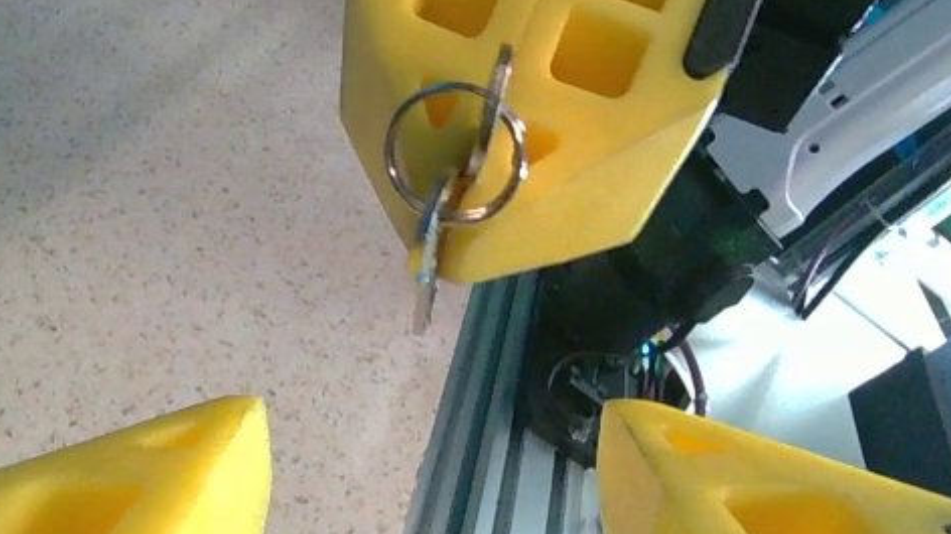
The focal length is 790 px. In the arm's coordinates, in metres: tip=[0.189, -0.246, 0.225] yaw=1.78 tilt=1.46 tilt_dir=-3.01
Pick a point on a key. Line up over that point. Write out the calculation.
Key: at (428, 258)
Going straight down, the gripper lands: below the image
Error right in the image: about -0.011 m
Error up in the image: about 0.012 m
Image right, in the arm's axes = (cos(yaw), sin(yaw)) = (cos(1.78), sin(1.78)) = (-0.208, 0.978)
Image up, in the arm's axes = (-sin(yaw), cos(yaw)) = (-0.978, -0.208)
Move = error right * image right + error up * image up = -0.011 * (-0.208, 0.978) + 0.012 * (-0.978, -0.208) = (-0.009, -0.013) m
Target = tip + move = (0.189, -0.246) + (-0.009, -0.013) = (0.180, -0.259) m
Distance to move = sqrt((-0.009)^2 + (-0.013)^2) = 0.016 m
Lined up already (within 0.02 m)? 0.016 < 0.02, so yes
